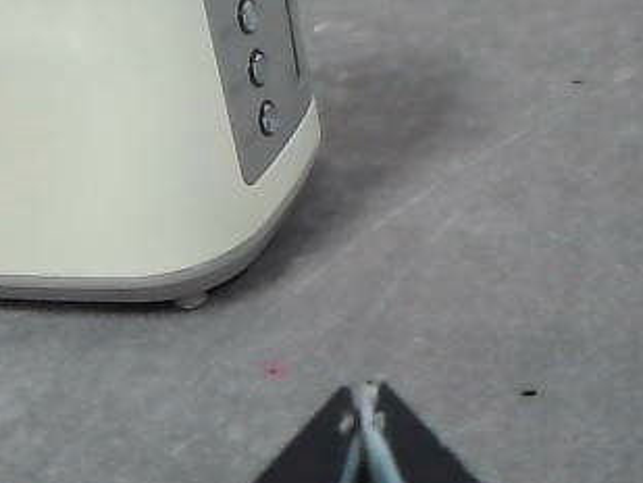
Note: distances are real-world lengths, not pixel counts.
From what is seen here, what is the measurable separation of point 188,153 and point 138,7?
2.15 inches

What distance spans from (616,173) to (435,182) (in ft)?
0.264

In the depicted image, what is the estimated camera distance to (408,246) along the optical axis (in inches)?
15.28

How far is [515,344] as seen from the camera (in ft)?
1.070

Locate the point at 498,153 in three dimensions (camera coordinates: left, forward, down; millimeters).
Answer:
(-84, 442, -42)

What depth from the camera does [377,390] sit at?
0.411ft

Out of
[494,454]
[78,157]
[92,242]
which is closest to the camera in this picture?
[494,454]

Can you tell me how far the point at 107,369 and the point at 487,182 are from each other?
18.5cm

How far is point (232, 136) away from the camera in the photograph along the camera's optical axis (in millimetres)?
345

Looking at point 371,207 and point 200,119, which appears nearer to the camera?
point 200,119

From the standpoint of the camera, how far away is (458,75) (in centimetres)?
52.3

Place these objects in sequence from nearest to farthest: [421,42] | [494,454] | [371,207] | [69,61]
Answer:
[494,454] → [69,61] → [371,207] → [421,42]

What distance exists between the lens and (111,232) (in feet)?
1.129

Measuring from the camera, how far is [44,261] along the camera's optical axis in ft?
1.179

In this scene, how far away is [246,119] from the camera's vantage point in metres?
0.352

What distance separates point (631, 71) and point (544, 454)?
28.2 centimetres

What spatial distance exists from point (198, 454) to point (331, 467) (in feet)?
0.696

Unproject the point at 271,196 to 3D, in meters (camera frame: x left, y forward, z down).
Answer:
(0.020, 0.374, -0.018)

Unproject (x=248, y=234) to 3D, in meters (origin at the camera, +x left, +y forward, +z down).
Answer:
(0.028, 0.364, -0.003)

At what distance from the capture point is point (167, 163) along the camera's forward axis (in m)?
0.331

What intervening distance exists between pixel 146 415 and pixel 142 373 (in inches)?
0.89

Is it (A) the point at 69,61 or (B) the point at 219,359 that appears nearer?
(A) the point at 69,61
